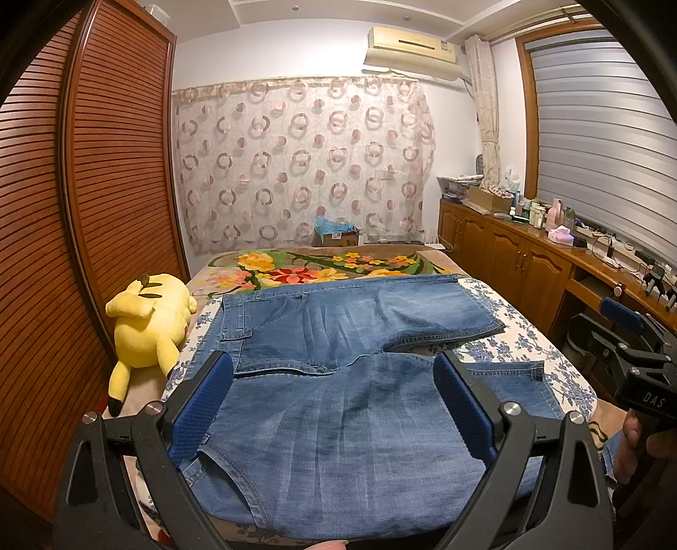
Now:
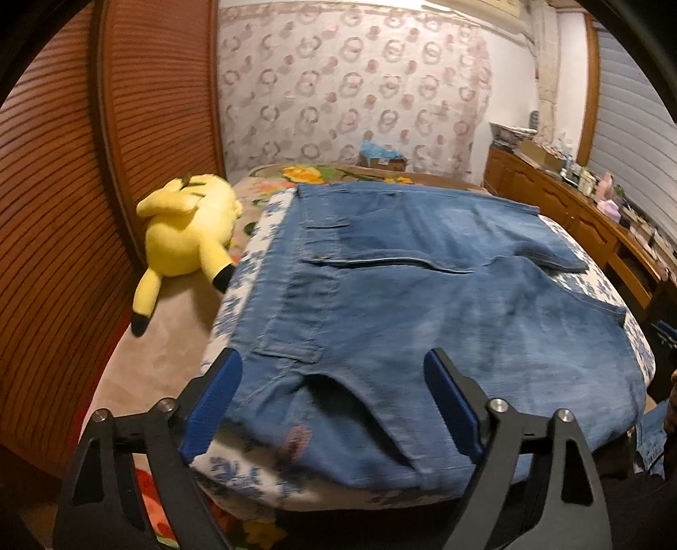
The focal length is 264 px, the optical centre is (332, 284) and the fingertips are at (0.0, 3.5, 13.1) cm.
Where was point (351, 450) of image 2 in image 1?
[222, 497]
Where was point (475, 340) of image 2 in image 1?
[314, 432]
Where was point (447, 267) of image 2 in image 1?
[314, 370]
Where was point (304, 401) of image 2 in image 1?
[197, 466]
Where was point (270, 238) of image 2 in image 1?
[194, 350]
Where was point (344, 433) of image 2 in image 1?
[218, 487]
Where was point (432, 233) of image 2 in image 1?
[321, 335]
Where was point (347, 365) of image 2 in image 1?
[214, 447]
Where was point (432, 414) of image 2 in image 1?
[271, 482]
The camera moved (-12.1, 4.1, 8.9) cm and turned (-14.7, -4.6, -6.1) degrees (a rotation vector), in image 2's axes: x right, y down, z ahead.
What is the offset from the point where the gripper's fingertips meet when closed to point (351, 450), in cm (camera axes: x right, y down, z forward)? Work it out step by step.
Match in image 1: (222, 497)
Lens distortion: too large to triangulate
Depth by eye ≈ 13.7 cm
Right of the camera ≈ 1.2 cm
Down from the camera ≈ 10.1 cm
From the fingertips = (right, down, depth) - fingertips = (1.2, 10.1, 13.7) - (0.0, 3.5, 13.1) = (1.2, 6.6, 0.6) cm
Would closing now pinch that exact spot? no
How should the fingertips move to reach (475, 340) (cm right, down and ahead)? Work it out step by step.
Match in image 1: (314, 432)
Lens distortion: too large to triangulate
Depth by eye ≈ 17.8 cm
Right of the camera ≈ 11.0 cm
Down from the camera ≈ 4.3 cm
From the fingertips = (right, down, depth) - fingertips = (11.0, 4.3, 17.8) - (0.0, 3.5, 13.1) = (11.0, 0.8, 4.7) cm
Would closing now pinch that exact spot? no
